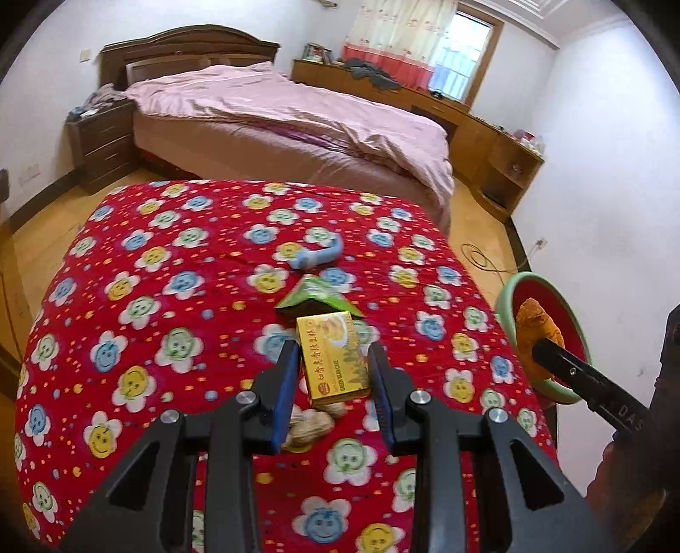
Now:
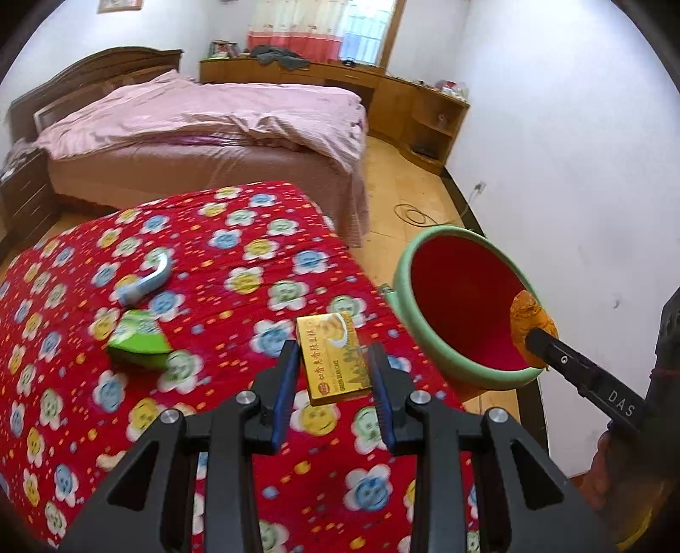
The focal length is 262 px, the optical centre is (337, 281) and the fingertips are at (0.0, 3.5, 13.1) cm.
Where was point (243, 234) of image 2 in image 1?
[394, 238]
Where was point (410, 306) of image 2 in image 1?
[511, 326]
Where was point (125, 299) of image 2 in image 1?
[301, 263]
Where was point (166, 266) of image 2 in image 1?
[340, 246]
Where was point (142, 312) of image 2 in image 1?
[321, 279]
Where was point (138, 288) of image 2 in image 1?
[317, 257]
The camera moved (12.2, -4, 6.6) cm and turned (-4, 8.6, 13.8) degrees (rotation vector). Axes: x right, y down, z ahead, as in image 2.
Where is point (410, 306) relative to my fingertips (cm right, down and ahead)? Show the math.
Match in image 1: (511, 326)
Lens distortion: too large to triangulate
Depth by eye ~ 27.1 cm
Right of the camera ~ 7.8 cm
Down from the camera ~ 2.6 cm
From the fingertips = (right, down, depth) - fingertips = (7.8, 2.6, 27.1) - (0.0, 3.5, 13.1) = (7.8, -0.9, 14.0) cm
Would closing now pinch that exact spot? no
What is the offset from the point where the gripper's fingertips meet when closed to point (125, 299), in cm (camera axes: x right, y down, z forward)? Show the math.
Match in image 1: (301, 263)
Lens distortion: too large to triangulate
Depth by eye ~ 19.0 cm
Right of the camera ~ -20.3 cm
Down from the camera ~ 1.7 cm
From the fingertips = (right, down, depth) - fingertips = (-20.3, 1.7, 19.0) - (0.0, 3.5, 13.1) = (-20.3, -1.8, 5.9) cm
Would closing now pinch that exact spot? no
